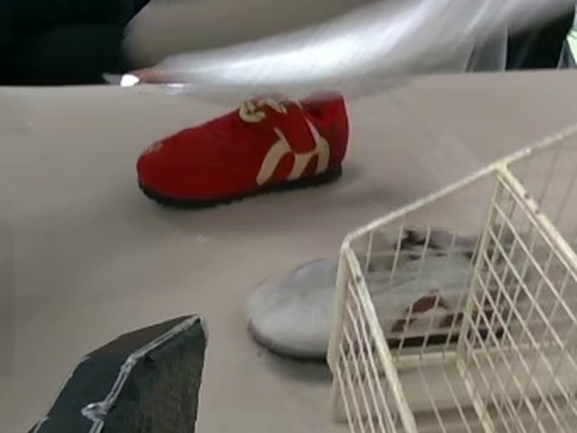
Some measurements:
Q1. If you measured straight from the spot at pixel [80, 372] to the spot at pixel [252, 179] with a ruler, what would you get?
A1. The 3D distance between the spot at pixel [80, 372] and the spot at pixel [252, 179] comes to 41 centimeters.

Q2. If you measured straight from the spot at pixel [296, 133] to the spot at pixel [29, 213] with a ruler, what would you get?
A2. The 3D distance between the spot at pixel [296, 133] and the spot at pixel [29, 213] comes to 19 centimeters.

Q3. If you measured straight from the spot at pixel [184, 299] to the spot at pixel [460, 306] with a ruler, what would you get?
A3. The 3D distance between the spot at pixel [184, 299] and the spot at pixel [460, 306] comes to 16 centimeters.

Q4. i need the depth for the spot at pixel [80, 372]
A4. The spot at pixel [80, 372] appears at a camera distance of 8 centimeters.

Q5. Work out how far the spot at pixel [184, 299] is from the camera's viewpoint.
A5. Along the camera's viewing axis, the spot at pixel [184, 299] is 40 centimeters out.

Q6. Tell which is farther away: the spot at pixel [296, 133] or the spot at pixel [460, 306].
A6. Measured from the camera, the farther of the spot at pixel [296, 133] and the spot at pixel [460, 306] is the spot at pixel [296, 133].

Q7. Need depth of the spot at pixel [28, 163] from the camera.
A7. The distance between the lens and the spot at pixel [28, 163] is 52 centimeters.

